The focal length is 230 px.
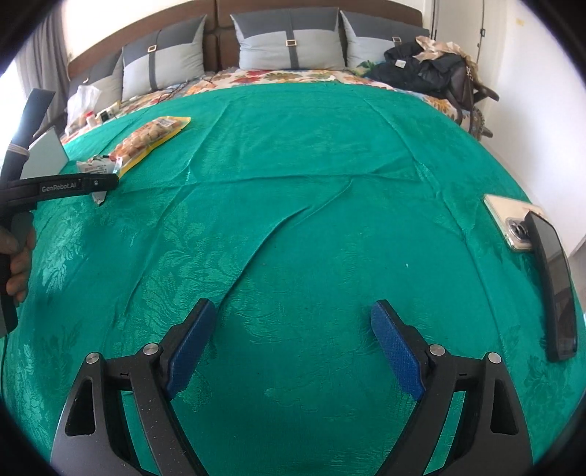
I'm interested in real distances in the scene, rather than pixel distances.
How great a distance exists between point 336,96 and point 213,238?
364 mm

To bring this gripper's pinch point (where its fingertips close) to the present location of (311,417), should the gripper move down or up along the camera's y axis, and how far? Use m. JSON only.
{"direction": "down", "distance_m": 0.046}

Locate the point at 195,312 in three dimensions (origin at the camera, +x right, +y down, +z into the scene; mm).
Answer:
(-44, 33, 96)

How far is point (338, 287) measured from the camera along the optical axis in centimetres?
12.6

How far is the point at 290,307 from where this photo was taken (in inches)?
4.70

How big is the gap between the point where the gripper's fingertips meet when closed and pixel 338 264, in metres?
0.04

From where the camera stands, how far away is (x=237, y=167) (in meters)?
0.20

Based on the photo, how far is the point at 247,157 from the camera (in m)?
0.21

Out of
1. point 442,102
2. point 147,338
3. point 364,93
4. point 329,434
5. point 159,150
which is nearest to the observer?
point 329,434

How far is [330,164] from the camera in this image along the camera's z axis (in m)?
0.20

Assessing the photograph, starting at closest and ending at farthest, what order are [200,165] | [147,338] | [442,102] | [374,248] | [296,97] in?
[147,338] < [374,248] < [200,165] < [296,97] < [442,102]

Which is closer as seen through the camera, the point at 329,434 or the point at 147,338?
the point at 329,434

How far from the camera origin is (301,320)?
115 mm

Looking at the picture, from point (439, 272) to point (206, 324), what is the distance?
14.6 centimetres

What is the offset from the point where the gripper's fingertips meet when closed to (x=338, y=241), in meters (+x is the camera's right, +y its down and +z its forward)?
(0.031, -0.037, 0.016)

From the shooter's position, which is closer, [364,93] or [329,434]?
[329,434]

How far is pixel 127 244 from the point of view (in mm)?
148

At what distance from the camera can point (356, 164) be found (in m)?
0.20

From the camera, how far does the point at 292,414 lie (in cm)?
8.4

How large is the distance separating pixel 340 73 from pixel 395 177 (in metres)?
1.00

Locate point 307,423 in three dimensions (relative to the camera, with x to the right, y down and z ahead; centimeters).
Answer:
(0.8, 8.5, 8.1)

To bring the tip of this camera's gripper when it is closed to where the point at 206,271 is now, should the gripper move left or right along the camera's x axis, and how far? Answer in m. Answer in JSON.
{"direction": "left", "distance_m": 0.053}

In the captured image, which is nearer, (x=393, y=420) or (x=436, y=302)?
(x=393, y=420)

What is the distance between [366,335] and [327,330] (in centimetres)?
2.1

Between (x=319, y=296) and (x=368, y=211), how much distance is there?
0.08m

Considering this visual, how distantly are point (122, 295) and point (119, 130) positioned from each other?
420mm

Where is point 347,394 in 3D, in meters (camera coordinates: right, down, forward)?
(0.028, 0.074, 0.089)
